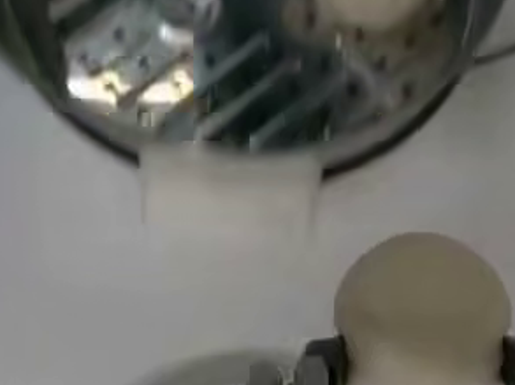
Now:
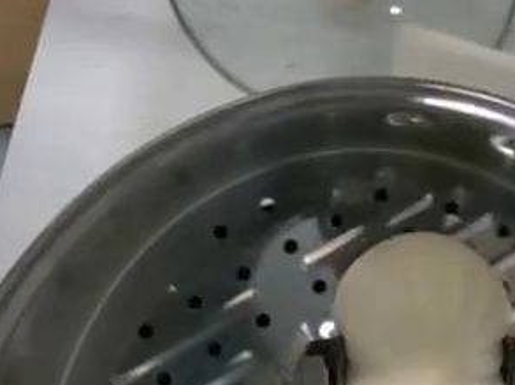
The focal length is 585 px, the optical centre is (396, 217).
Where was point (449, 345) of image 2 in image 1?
moved
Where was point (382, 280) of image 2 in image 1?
moved
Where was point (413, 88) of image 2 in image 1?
out of view
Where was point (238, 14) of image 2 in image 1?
out of view
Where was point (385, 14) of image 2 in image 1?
out of view
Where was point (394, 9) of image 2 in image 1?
out of view
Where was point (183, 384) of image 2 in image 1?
out of view
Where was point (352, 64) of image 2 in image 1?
out of view
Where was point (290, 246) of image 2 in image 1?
out of view
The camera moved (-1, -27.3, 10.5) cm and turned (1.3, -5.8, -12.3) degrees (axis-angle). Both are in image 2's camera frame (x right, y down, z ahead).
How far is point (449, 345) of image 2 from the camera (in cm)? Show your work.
Match in image 1: it moved, so can't triangulate
Depth by eye ≈ 22.3 cm
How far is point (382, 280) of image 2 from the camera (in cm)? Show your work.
Match in image 1: it moved, so can't triangulate
Depth by eye ≈ 23.1 cm
